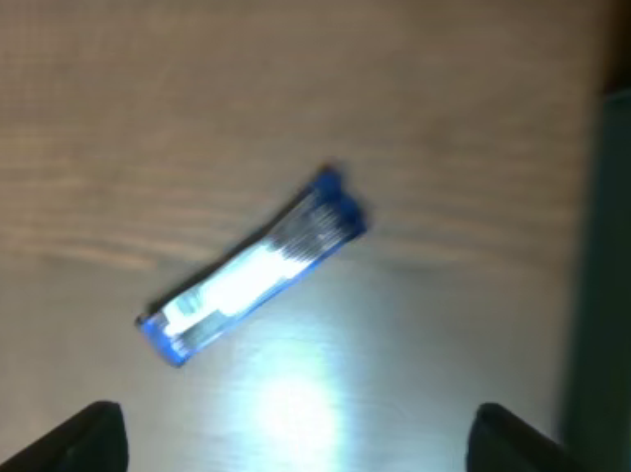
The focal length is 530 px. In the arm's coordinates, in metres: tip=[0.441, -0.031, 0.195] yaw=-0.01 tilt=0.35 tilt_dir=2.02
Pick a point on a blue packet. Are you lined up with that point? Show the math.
Blue packet: pixel (318, 223)
Going straight down, the gripper lands at: (349, 252)
Offset right in the image ≈ -0.015 m
Offset up in the image ≈ 0.018 m
Image right, in the arm's axes = (cos(yaw), sin(yaw)) = (cos(-0.01), sin(-0.01)) = (1.000, -0.010)
Image up, in the arm's axes = (-sin(yaw), cos(yaw)) = (0.010, 1.000)
Move = offset right × image right + offset up × image up = -0.015 × (1.000, -0.010) + 0.018 × (0.010, 1.000) = (-0.015, 0.018) m
Target = tip + move = (0.441, -0.031) + (-0.015, 0.018) = (0.426, -0.013) m
Distance to move = √((-0.015)² + 0.018²) = 0.023 m
Lined up (within 0.02 m)? 0.023 ≥ 0.02, so no
